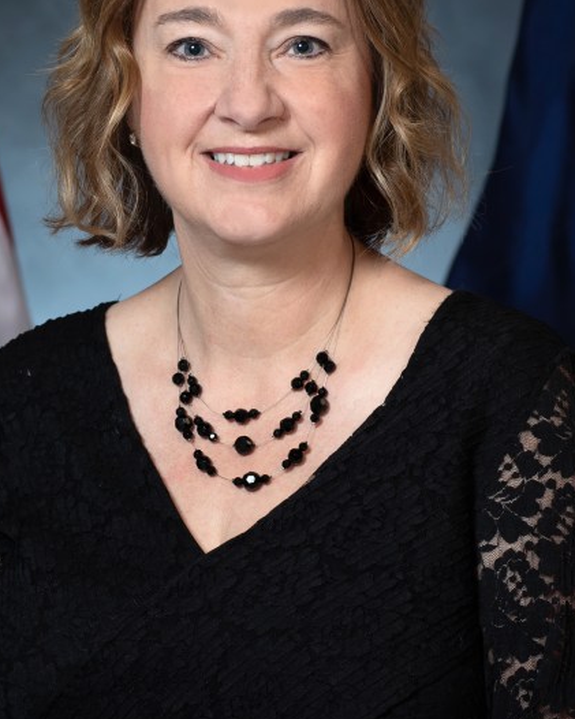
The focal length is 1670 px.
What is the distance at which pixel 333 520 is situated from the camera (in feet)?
6.99

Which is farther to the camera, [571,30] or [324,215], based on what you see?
[571,30]

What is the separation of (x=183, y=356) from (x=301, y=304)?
0.21 m

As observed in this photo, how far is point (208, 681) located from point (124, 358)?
0.55 m

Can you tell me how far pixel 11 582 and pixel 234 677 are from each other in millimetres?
380

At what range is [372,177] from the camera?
241cm

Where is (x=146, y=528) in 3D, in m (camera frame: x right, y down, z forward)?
(-0.19, 0.22, 2.23)

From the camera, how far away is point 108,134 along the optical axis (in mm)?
2422

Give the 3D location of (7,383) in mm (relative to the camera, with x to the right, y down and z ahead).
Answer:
(-407, 35, 2422)

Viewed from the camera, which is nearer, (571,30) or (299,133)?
(299,133)

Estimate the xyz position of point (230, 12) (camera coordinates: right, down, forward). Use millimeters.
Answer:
(-74, -447, 2143)

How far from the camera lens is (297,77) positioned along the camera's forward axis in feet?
7.09

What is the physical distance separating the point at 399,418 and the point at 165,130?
0.49m

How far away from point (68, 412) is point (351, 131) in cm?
57

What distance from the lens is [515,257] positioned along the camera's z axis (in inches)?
118

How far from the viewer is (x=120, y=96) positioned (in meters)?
2.33

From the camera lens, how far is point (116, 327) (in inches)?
98.3

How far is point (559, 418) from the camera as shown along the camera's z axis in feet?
6.65

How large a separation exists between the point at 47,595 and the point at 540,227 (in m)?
1.19

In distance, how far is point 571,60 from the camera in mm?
2923

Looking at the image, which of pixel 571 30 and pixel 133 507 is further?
pixel 571 30
